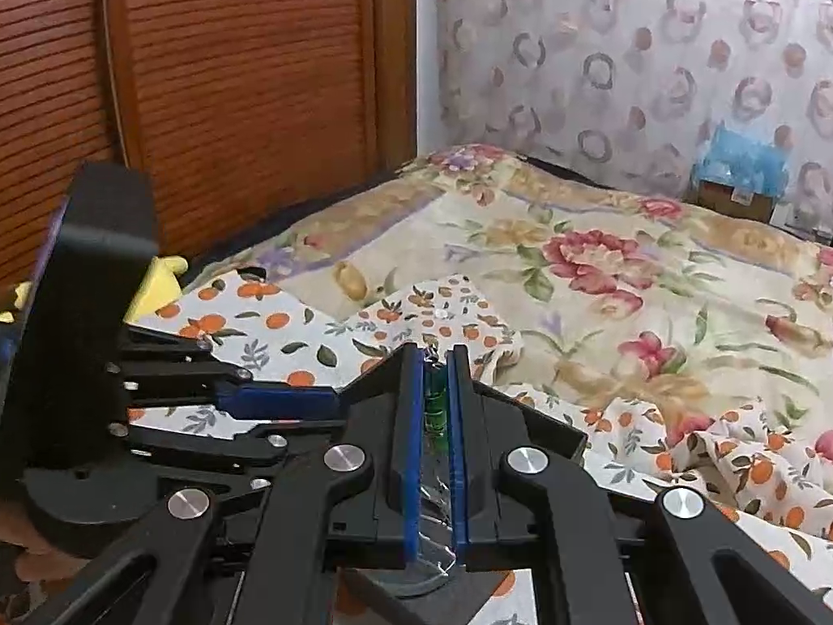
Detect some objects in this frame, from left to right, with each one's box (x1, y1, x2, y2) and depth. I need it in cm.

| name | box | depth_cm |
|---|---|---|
| cardboard box | [687, 180, 776, 223] | 158.0 |
| blue plastic bag | [691, 124, 788, 199] | 165.0 |

